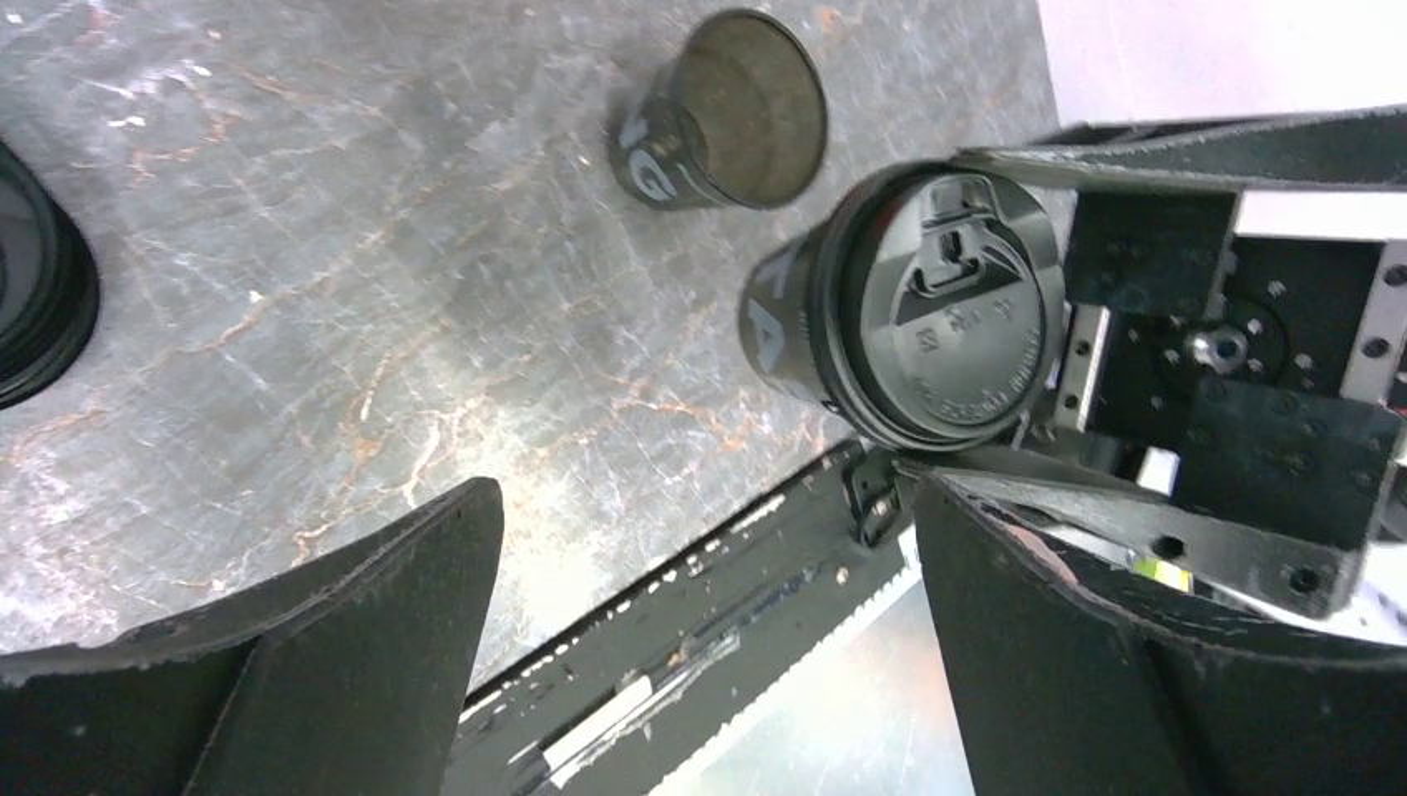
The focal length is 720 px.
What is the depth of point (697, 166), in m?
0.312
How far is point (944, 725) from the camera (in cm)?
58.8
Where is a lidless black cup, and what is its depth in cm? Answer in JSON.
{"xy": [720, 133], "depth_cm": 40.2}
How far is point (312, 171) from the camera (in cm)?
30.7
